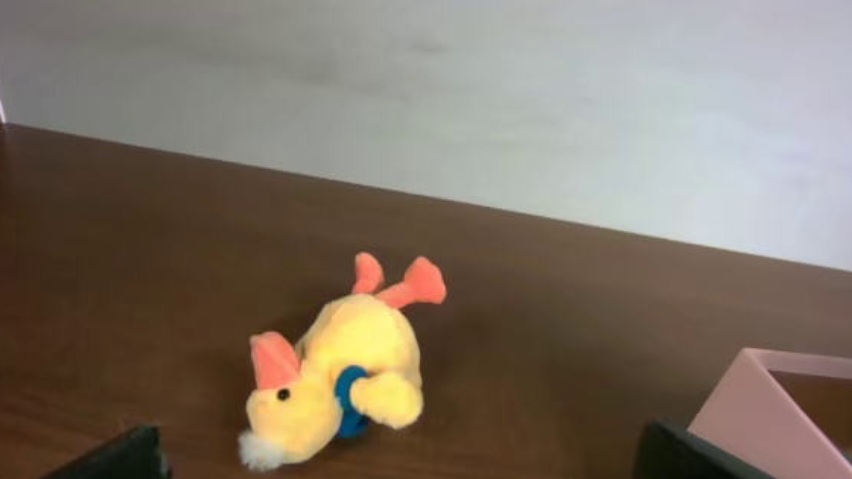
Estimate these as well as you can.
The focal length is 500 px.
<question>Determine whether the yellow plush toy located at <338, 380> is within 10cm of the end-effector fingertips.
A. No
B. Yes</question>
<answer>A</answer>
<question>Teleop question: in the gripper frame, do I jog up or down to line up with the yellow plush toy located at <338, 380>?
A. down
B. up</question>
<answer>A</answer>
